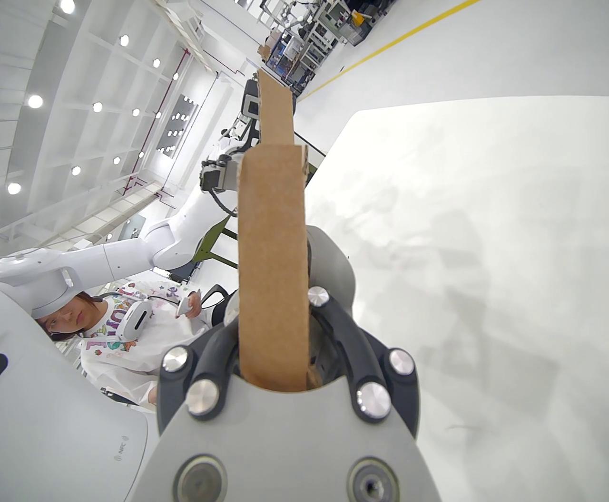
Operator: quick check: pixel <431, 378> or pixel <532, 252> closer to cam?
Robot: Pixel <532, 252>
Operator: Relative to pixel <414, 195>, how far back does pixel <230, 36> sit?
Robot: 3760 millimeters
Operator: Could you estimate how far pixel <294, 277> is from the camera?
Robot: 76 millimeters
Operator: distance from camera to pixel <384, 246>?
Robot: 326 millimeters
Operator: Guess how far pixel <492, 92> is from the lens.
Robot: 935 millimeters
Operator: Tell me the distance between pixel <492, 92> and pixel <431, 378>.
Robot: 1308 millimeters
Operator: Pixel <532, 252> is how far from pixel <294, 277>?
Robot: 216 millimeters
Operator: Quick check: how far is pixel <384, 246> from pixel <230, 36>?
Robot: 5513 millimeters
